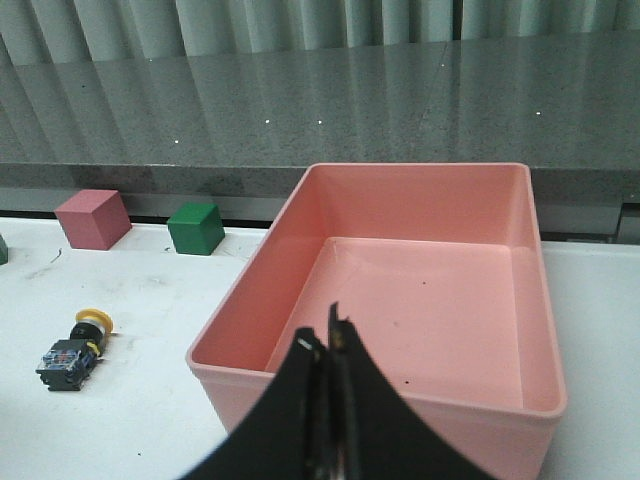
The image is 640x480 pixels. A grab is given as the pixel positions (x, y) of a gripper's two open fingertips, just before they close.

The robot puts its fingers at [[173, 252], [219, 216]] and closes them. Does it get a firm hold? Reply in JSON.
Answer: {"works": false, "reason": "blocked"}

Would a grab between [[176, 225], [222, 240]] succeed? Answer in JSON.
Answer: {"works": true}

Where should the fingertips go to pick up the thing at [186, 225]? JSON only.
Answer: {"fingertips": [[165, 238], [228, 232]]}

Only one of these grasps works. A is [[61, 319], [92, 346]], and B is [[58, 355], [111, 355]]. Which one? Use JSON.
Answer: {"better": "B", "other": "finger_hits_object"}

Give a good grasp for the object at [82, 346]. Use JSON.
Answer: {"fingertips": [[27, 385], [115, 363]]}

